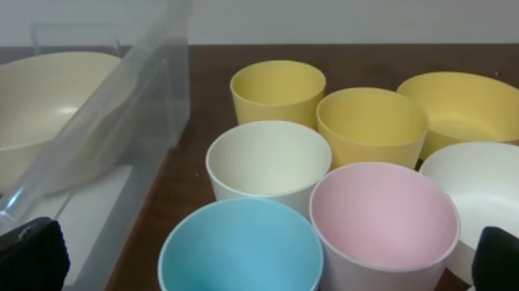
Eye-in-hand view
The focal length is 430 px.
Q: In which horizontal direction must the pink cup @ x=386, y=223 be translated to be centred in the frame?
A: Left.
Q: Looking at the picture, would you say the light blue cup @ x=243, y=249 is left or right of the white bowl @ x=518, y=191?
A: Left.
